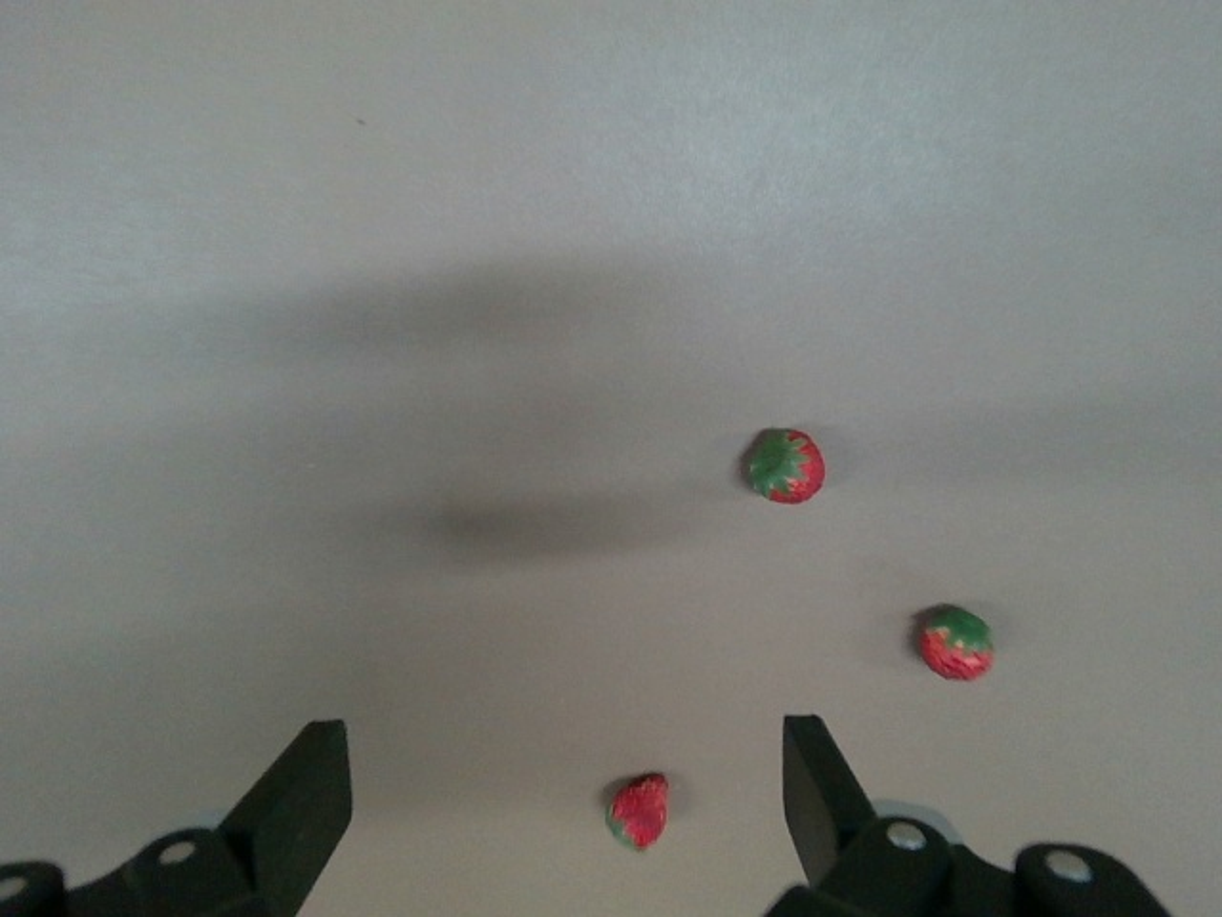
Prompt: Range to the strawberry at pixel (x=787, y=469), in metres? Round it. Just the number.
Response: 0.32

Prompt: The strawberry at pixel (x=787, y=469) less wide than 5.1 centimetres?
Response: Yes

